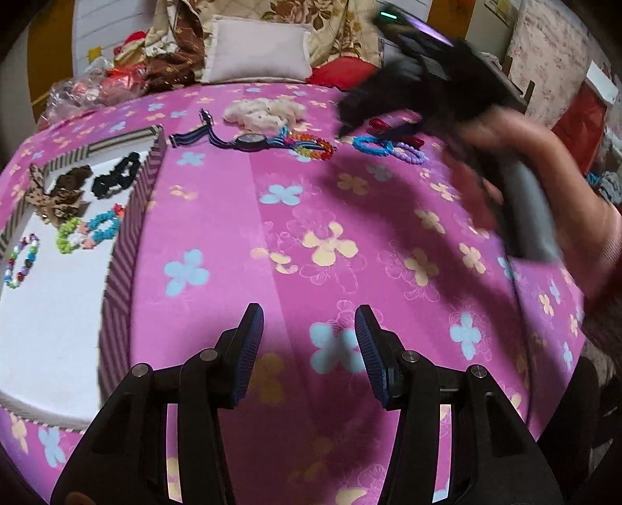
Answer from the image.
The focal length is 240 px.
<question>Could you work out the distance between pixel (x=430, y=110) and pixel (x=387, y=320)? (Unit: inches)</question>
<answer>5.8 in.</answer>
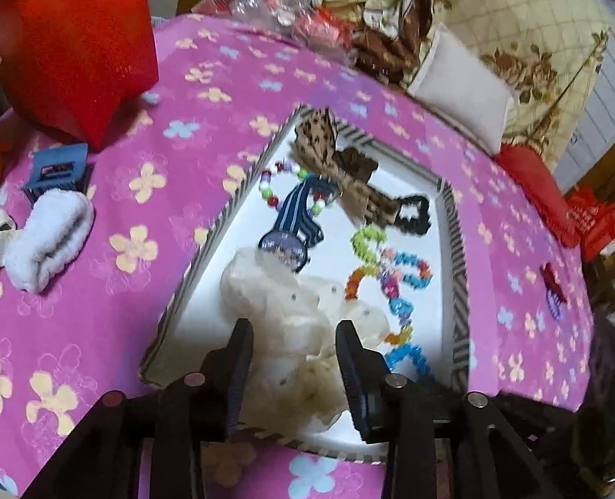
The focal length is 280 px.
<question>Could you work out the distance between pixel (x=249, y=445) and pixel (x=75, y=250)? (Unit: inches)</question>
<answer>7.3 in.</answer>
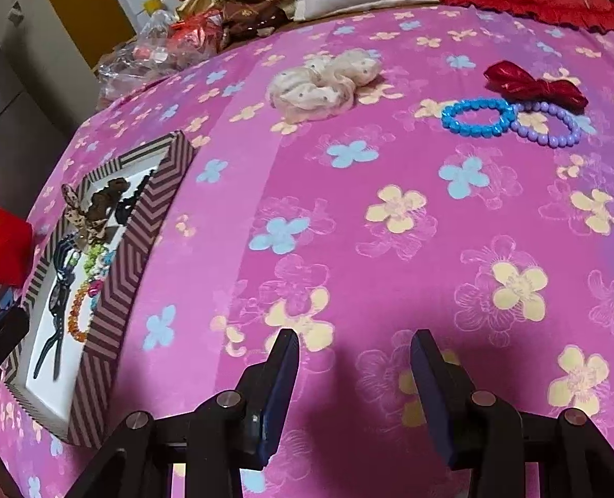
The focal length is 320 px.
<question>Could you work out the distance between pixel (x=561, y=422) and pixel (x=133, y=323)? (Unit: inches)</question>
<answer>11.2 in.</answer>
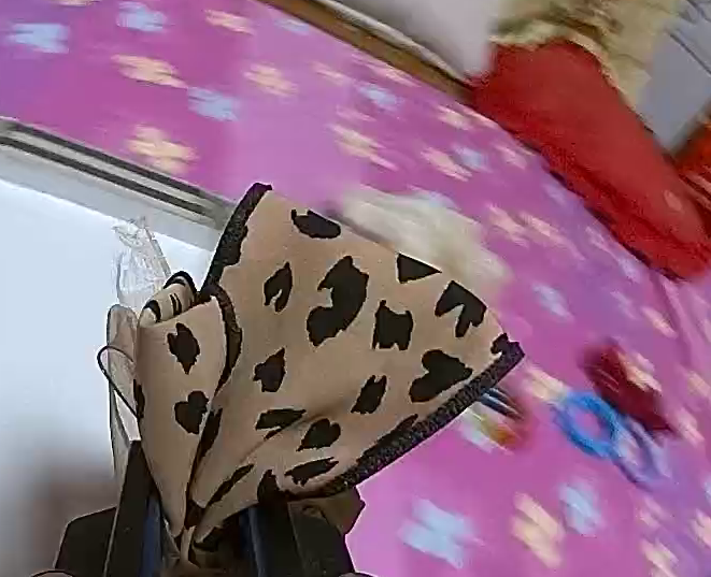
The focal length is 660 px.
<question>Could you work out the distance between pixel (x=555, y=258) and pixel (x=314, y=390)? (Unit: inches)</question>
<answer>22.7 in.</answer>
